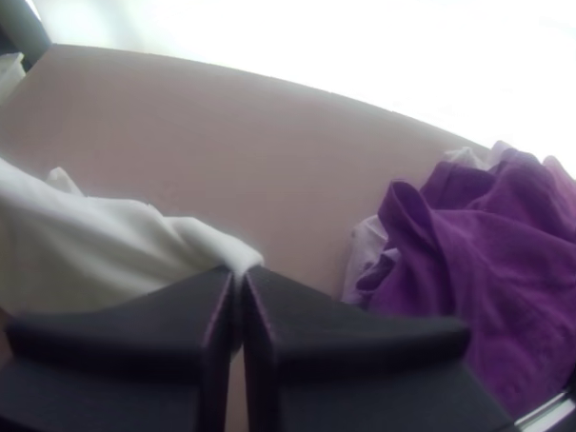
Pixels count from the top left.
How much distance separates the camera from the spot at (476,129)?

~48.8 cm.

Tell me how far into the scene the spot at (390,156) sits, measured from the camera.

~39.4 cm.

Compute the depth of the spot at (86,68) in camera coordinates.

~52.8 cm.

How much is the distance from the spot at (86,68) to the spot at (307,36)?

~45.3 cm.

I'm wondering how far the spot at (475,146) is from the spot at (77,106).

~65.9 cm.

